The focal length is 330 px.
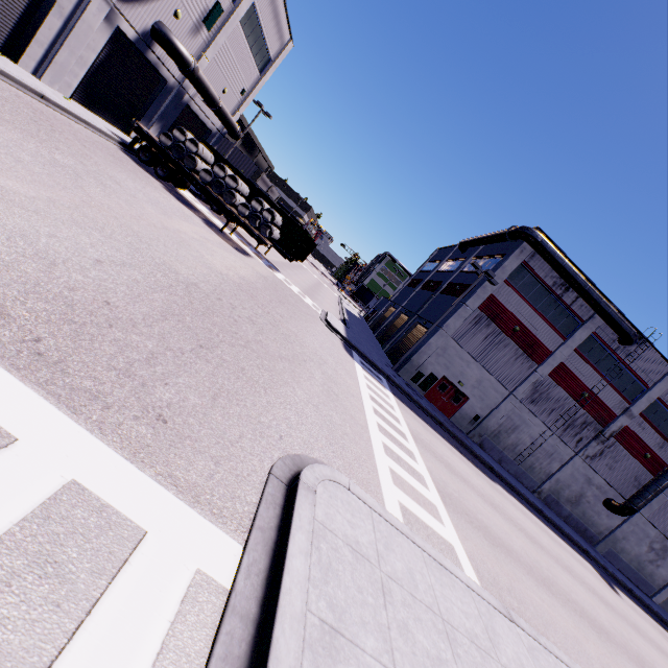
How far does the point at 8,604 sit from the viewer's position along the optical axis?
214 centimetres

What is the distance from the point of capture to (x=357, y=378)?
50.6ft

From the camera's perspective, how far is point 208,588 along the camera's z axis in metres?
3.12

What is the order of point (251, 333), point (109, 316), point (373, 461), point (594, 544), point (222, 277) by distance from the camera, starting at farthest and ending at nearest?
point (594, 544) > point (222, 277) > point (251, 333) > point (373, 461) > point (109, 316)

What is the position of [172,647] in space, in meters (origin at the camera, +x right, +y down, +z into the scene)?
(-1.24, 2.41, 2.57)

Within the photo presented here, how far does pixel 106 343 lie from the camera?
15.8ft

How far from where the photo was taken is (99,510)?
2.97m

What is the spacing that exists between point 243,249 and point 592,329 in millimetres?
26579

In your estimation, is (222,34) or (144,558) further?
(222,34)

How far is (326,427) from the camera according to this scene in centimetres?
817

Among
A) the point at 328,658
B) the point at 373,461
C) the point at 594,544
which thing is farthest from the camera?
the point at 594,544

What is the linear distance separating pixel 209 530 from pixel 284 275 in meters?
24.2

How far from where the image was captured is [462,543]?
862 cm

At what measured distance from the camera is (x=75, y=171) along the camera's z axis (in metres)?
9.82

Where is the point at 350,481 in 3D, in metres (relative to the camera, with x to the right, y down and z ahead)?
(0.30, 2.72, 6.16)

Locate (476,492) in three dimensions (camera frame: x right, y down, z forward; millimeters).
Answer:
(6192, 6872, 14516)

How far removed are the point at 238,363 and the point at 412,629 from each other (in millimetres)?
5445

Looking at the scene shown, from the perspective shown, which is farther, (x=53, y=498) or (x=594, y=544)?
(x=594, y=544)

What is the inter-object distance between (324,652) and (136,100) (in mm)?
28262

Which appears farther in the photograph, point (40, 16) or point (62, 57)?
point (62, 57)

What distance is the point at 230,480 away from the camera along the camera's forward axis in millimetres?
4414

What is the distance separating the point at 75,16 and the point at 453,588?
81.7ft

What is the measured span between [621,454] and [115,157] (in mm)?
40783
